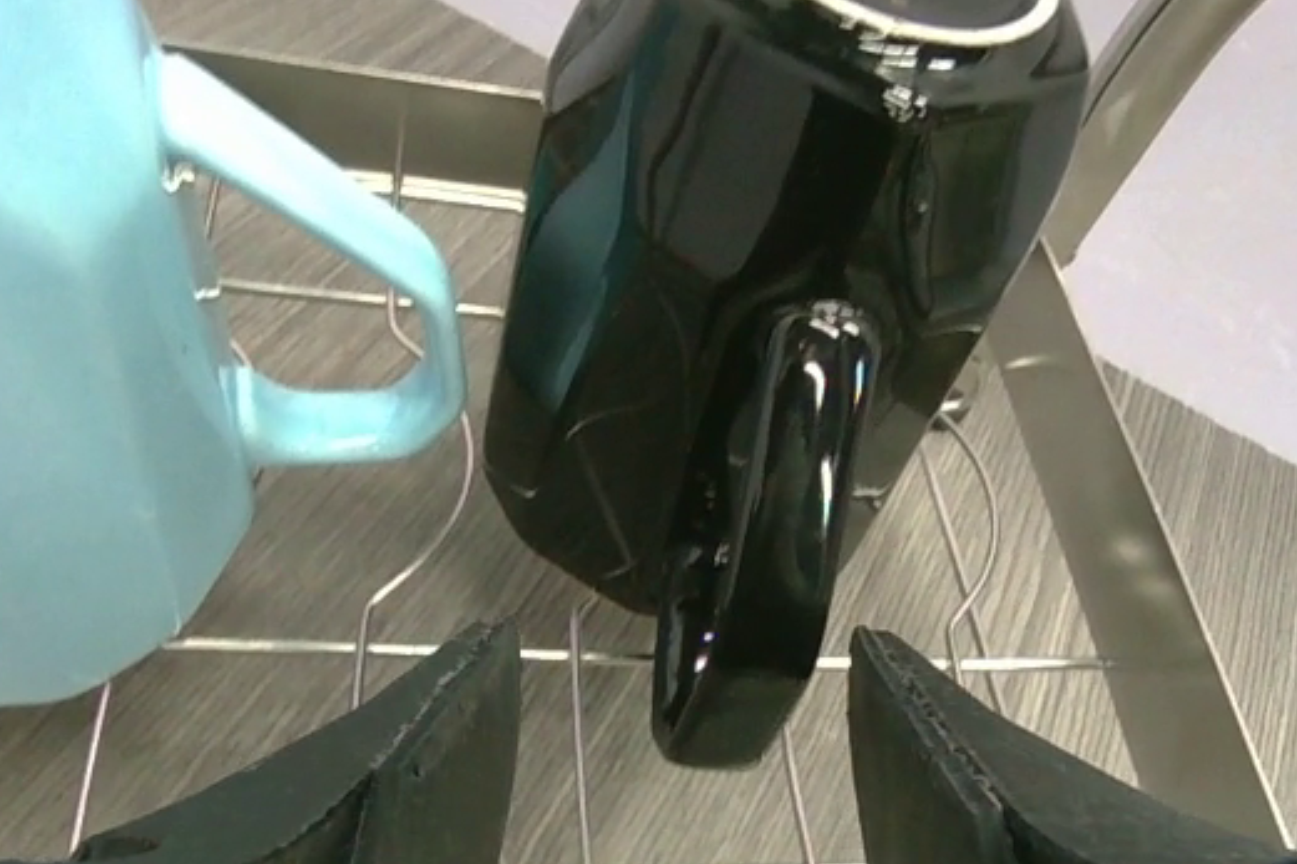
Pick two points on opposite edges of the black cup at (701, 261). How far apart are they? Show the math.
Physical span ≈ 6.3 cm
Edges: (531, 172), (947, 391)
Apparent span = √((947 - 531)² + (391 - 172)²) = 470 px
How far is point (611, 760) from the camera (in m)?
0.24
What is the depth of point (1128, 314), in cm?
38.1
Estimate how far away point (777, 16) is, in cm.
11.4
